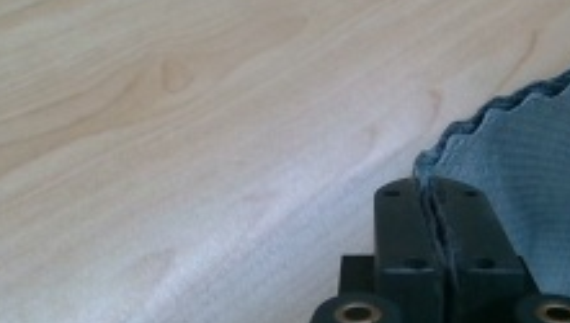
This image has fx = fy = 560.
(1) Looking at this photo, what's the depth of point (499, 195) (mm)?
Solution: Around 149 millimeters
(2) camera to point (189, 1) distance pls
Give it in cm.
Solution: Around 23.4 centimeters
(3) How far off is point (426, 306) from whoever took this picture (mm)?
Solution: Around 76 millimeters
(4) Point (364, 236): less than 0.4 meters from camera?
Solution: Yes
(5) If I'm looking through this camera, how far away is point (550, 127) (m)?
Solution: Around 0.147 meters
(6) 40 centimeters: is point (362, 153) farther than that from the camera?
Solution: No
